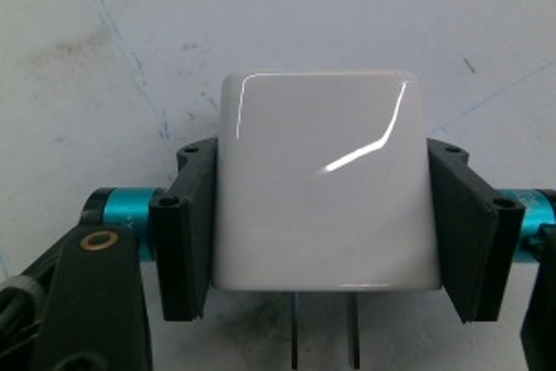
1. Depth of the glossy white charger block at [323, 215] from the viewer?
0.074m
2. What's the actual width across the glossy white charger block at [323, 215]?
0.040m
